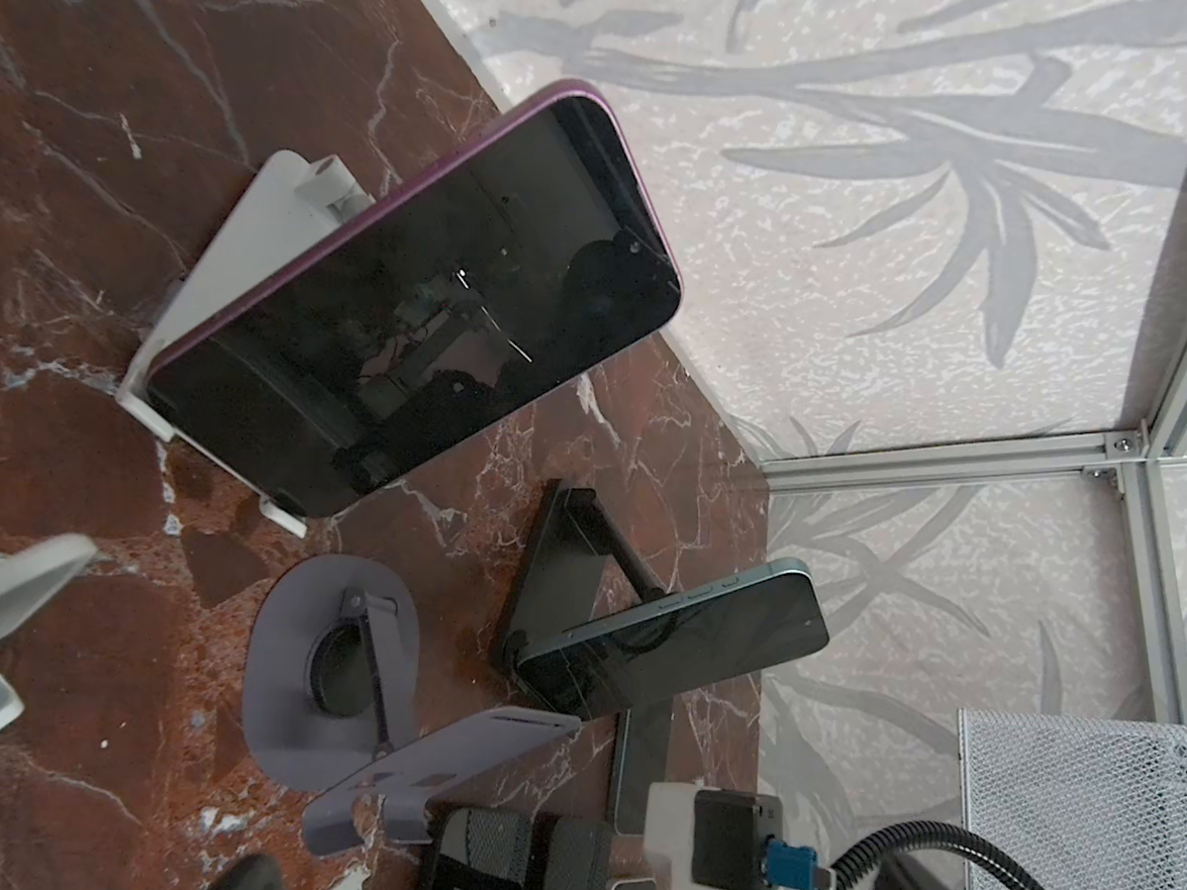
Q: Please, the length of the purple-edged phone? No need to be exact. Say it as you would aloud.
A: Six inches
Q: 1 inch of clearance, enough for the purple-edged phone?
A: No
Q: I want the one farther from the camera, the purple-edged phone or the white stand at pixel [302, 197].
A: The white stand
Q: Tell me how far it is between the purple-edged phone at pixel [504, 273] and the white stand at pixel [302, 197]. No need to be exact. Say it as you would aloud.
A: Five inches
